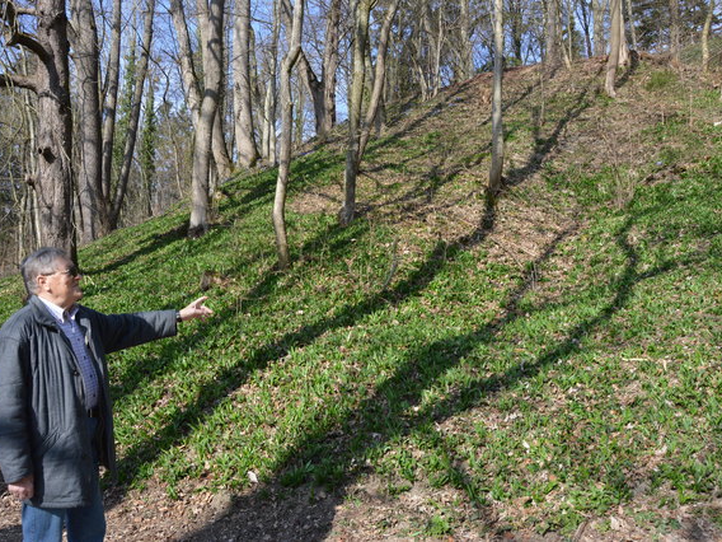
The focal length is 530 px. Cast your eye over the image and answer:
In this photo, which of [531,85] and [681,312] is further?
[531,85]

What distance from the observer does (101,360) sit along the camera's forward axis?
291 centimetres

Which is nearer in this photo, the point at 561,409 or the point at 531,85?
the point at 561,409

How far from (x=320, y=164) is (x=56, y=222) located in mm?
7943

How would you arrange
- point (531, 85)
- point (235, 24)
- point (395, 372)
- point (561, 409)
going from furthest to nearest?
point (531, 85)
point (235, 24)
point (395, 372)
point (561, 409)

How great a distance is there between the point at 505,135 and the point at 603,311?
10287 millimetres

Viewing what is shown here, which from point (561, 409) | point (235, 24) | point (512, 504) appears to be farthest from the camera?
point (235, 24)

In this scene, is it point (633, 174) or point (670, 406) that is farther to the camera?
point (633, 174)

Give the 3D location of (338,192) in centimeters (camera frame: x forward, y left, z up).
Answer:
(1301, 55, 191)

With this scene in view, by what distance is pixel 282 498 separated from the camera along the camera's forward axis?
4527mm

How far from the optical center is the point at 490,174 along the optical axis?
12.0 meters

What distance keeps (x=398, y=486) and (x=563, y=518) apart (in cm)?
128

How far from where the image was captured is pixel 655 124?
50.3 ft

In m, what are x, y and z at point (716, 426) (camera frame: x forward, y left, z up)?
(4.37, -2.86, -1.25)

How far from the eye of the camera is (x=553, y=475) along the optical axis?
13.9ft

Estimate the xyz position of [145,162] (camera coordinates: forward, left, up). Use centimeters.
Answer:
(3018, 1234, 622)

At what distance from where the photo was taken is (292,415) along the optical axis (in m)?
5.46

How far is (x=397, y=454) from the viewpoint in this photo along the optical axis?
15.5 feet

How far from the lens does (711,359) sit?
5217mm

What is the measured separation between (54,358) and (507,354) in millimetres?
4797

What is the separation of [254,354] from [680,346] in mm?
4770

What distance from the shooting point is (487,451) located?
4.62 m

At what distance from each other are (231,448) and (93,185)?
1346 centimetres
